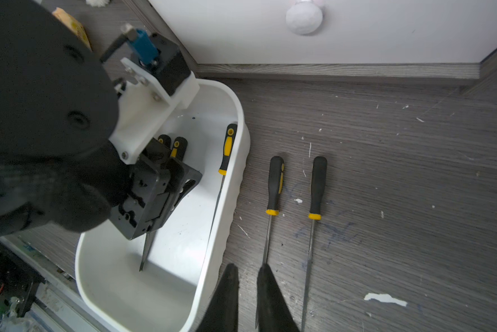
Figure out the three-component gripper-frame offset to the white storage box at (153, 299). Answer in cm. Reply in plain English.
Answer: Should be 11.3 centimeters to the left, 13.7 centimeters down and 6.5 centimeters forward.
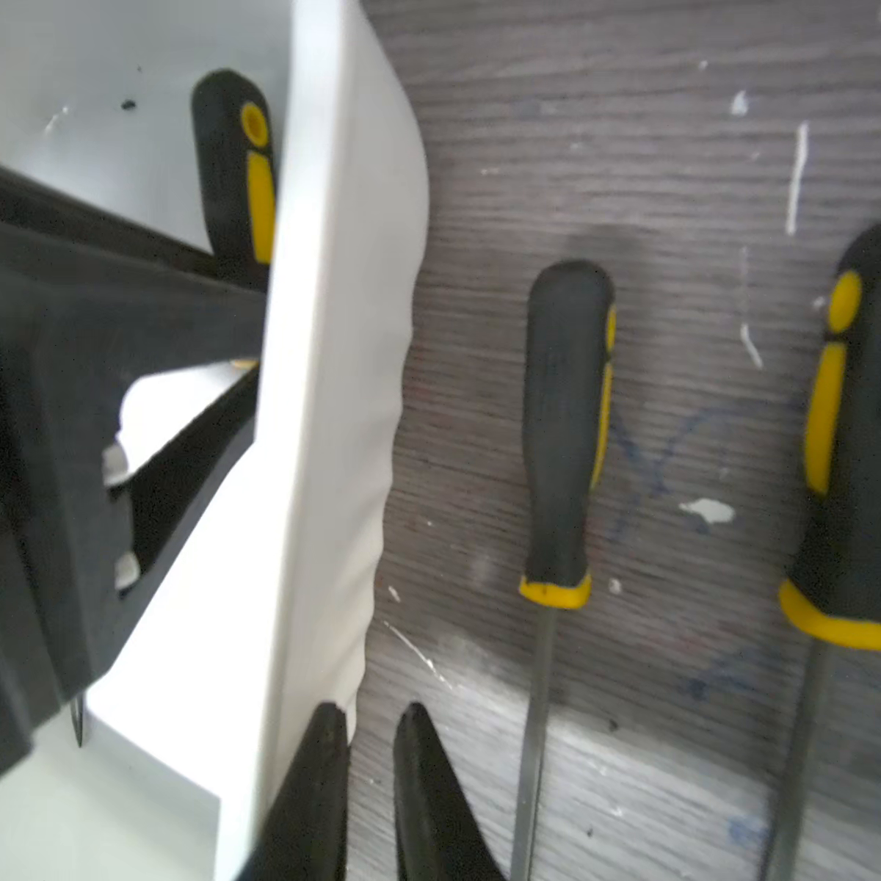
Figure out the three-component gripper-frame offset to the white storage box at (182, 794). Answer in cm. Reply in plain English.
Answer: Should be 6.7 centimeters to the left, 8.5 centimeters down and 3.7 centimeters forward.
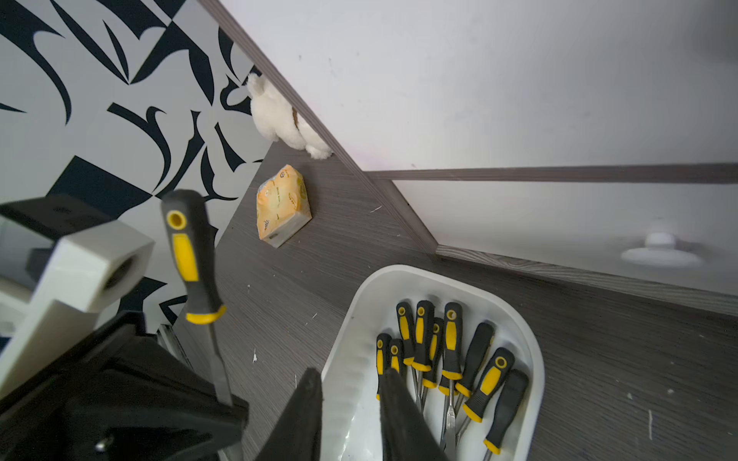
Figure out the three-component gripper-frame offset to the shallow white plastic storage box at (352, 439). Answer in cm. Reply in plain English.
Answer: Should be 0.4 centimeters to the left, 21.6 centimeters down and 9.0 centimeters forward.
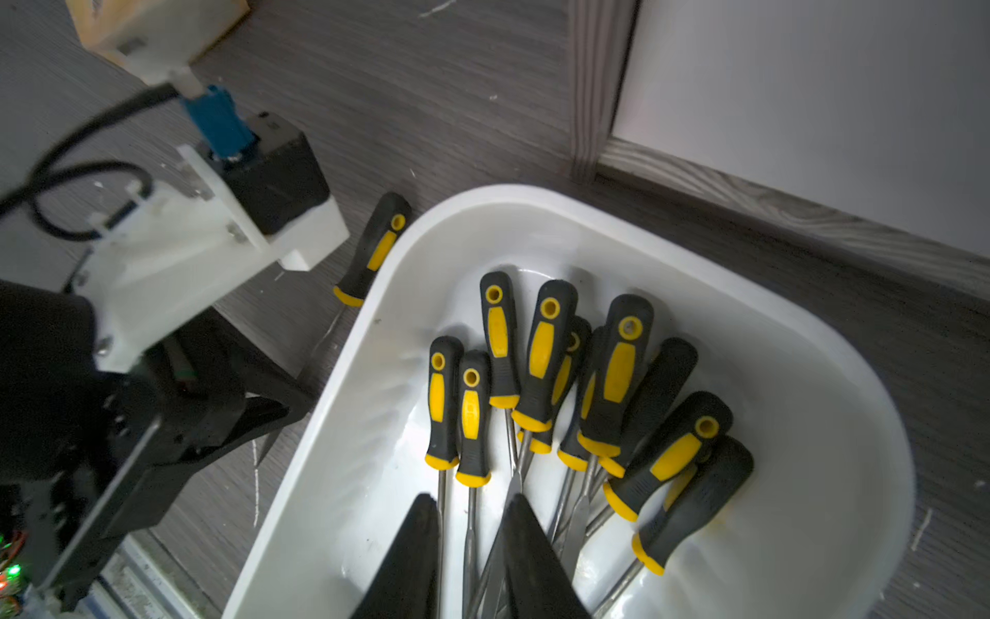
Figure out the three-component gripper-frame offset to the shallow white plastic storage box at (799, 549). Answer in cm. Reply in plain English.
Answer: Should be 9.6 centimeters to the right, 1.7 centimeters down and 0.1 centimeters forward.
